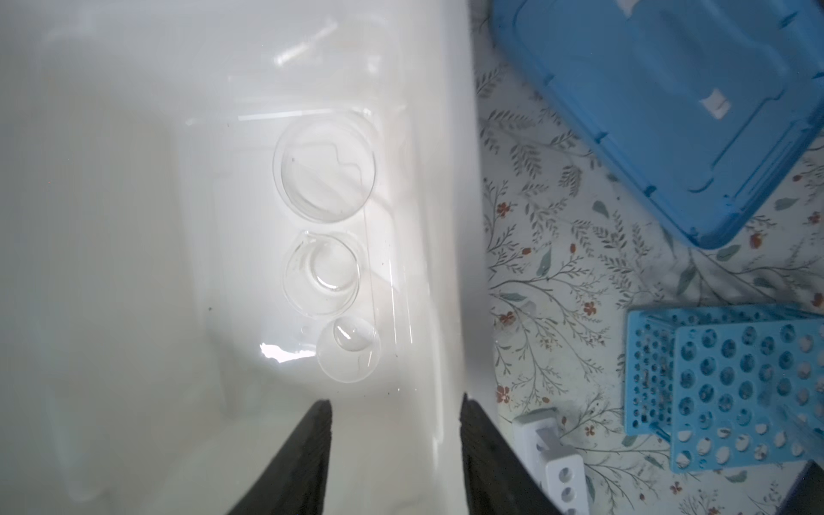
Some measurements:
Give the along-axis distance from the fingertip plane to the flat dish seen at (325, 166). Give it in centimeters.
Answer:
About 21.7 cm along the axis.
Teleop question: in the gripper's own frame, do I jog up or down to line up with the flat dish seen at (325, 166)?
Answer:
Move up.
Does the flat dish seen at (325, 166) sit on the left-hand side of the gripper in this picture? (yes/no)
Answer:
Yes.
